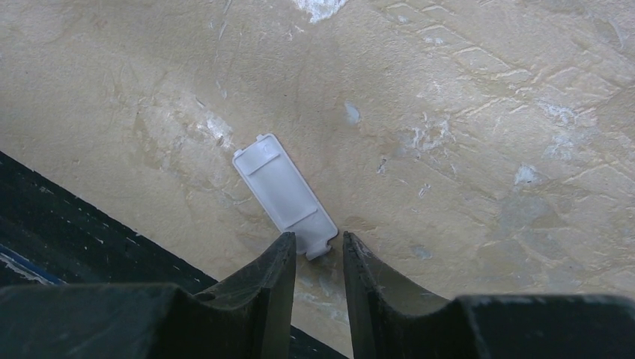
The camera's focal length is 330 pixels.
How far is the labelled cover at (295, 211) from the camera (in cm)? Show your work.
Actual span ≈ 6.1 cm
Edges: (250, 145), (324, 253)
Span in the image = √((324 − 250)² + (253 − 145)²) = 131 px
Depth = focal length × actual span ÷ span in the image = 330 × 6.1 ÷ 131 = 15.4 cm
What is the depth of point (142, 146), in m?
0.157
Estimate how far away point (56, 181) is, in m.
0.170
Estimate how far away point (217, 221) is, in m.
0.162
